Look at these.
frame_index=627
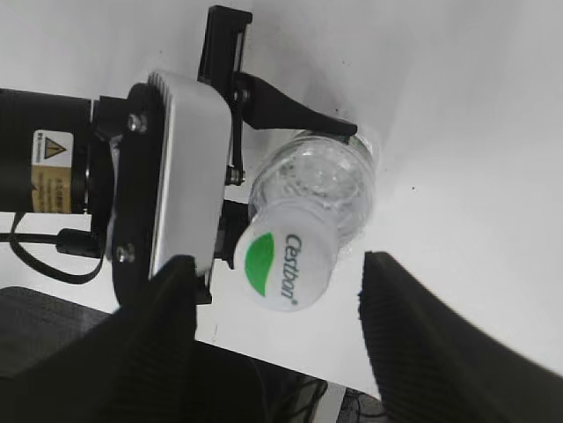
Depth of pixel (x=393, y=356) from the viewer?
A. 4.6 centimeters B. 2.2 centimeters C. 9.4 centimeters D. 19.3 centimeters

C

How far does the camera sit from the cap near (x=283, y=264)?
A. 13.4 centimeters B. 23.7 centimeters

A

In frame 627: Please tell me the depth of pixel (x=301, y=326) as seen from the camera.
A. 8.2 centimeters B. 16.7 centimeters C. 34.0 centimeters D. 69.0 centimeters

C

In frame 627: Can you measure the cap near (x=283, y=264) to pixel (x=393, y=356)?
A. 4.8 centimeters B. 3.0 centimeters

A

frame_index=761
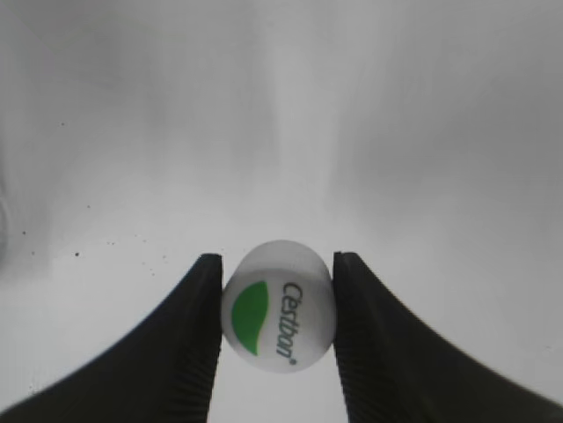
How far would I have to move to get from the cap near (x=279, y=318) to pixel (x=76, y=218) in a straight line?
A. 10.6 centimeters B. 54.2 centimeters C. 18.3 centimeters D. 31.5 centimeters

A

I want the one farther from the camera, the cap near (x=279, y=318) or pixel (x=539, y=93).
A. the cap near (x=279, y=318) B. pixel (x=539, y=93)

B

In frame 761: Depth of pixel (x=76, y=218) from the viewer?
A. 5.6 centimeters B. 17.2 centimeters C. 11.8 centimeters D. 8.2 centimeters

B

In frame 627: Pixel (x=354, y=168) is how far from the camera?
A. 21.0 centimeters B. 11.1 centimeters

A

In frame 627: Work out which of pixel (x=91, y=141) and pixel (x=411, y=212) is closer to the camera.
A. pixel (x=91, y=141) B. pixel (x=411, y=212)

A

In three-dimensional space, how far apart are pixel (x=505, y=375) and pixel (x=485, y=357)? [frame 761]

1.2 centimeters

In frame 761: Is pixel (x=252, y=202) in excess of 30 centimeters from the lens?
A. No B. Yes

A

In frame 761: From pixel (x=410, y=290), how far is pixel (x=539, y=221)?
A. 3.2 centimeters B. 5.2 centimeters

B

